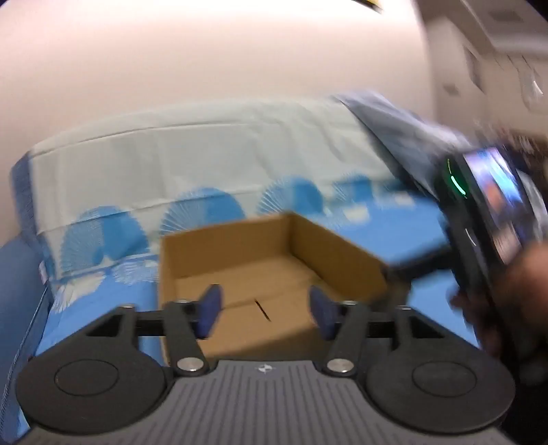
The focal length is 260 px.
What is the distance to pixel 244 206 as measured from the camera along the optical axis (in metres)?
0.769

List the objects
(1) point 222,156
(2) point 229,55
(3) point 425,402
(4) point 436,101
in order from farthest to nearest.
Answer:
(4) point 436,101 > (2) point 229,55 > (1) point 222,156 > (3) point 425,402

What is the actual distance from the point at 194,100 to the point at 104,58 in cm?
39.0

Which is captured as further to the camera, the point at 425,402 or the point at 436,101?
the point at 436,101

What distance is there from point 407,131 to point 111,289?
1.164 meters

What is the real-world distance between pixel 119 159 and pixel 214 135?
289mm

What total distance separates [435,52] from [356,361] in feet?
9.854

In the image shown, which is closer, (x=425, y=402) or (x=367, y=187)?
(x=425, y=402)

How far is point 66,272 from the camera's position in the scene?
0.531 meters

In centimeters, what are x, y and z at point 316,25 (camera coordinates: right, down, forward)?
(24.4, -99.4, 92.9)

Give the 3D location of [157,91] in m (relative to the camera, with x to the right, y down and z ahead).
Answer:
(-0.375, -0.476, 0.723)

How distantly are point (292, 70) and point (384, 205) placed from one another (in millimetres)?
706

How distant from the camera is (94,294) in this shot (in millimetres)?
507

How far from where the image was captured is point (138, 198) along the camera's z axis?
0.629 meters

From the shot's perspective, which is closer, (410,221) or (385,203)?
(410,221)

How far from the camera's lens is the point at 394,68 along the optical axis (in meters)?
1.208

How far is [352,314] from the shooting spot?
3.50 inches

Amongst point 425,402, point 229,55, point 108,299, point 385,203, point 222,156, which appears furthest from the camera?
point 385,203

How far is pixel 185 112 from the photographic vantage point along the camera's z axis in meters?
0.672

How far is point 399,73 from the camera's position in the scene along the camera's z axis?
48.73 inches

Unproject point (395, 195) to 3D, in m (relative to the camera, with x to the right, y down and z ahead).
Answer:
(0.588, -0.156, 1.054)

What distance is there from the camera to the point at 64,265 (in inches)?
20.72

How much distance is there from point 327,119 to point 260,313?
2.549 feet
